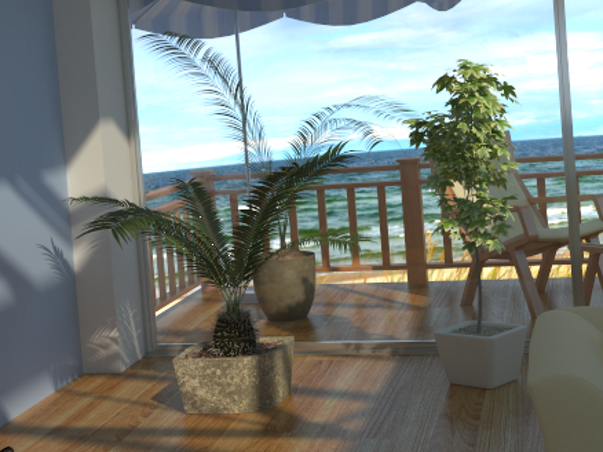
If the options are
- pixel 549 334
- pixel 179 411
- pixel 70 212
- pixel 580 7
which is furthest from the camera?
pixel 580 7

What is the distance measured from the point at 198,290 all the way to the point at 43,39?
1545 millimetres

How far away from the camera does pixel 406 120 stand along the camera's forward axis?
546cm

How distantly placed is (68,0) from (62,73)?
36cm

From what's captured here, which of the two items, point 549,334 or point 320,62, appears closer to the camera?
point 549,334

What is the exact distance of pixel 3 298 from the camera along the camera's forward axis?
524 centimetres

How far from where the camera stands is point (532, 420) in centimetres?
488

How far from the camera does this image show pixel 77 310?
6067 millimetres

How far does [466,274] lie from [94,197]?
188 centimetres

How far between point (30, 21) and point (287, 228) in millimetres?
1660

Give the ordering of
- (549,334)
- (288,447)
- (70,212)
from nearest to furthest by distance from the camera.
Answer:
1. (549,334)
2. (288,447)
3. (70,212)

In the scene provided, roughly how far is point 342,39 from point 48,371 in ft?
7.07

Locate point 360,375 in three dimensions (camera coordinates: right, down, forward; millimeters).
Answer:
(261, 684, 5751)

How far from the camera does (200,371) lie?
5174 millimetres

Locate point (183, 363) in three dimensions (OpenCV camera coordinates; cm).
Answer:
(-50, 58, 518)

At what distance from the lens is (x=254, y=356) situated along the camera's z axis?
516cm

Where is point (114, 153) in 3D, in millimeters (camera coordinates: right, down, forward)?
(-941, -363, 6112)

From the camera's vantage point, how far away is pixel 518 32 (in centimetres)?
590

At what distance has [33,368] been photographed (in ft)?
18.1

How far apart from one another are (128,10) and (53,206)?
3.81 ft

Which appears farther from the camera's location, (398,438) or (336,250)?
(336,250)

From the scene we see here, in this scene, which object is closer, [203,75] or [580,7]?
[203,75]

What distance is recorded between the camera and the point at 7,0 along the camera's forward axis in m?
5.39
